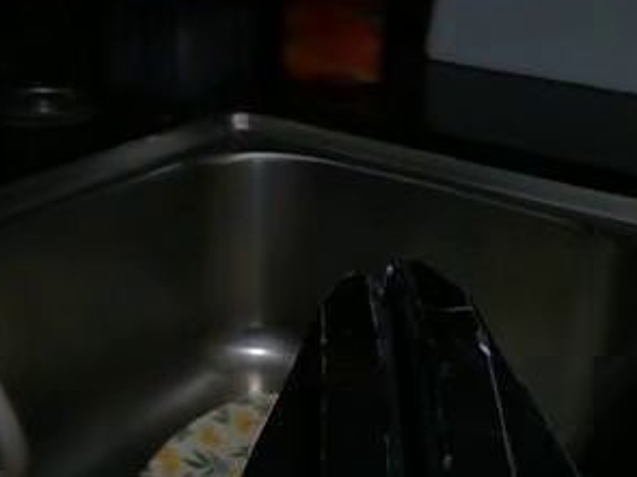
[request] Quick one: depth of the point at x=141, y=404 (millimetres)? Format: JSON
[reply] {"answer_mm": 659}
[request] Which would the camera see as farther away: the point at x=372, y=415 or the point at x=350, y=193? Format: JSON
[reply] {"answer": "point at x=350, y=193"}
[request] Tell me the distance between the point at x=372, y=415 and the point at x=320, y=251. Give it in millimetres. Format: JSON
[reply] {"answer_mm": 619}
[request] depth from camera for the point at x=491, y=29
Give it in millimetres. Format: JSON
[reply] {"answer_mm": 850}
